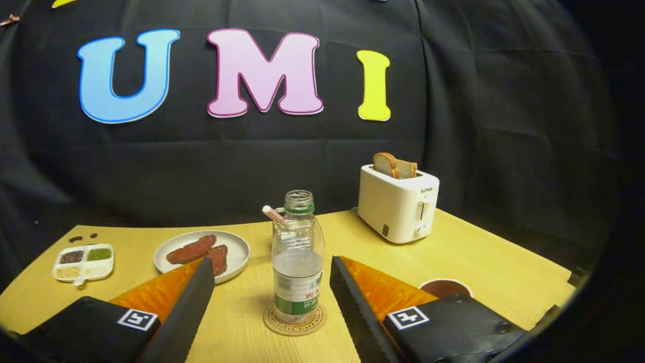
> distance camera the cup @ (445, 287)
approximately 24.9 centimeters
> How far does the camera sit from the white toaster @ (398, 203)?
approximately 50.4 centimeters
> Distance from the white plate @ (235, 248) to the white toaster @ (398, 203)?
approximately 36.9 centimeters
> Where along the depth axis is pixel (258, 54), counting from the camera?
approximately 59.4 centimeters
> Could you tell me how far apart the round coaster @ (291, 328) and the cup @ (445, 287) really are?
approximately 21.1 centimeters
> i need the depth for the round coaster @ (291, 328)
approximately 27.1 centimeters
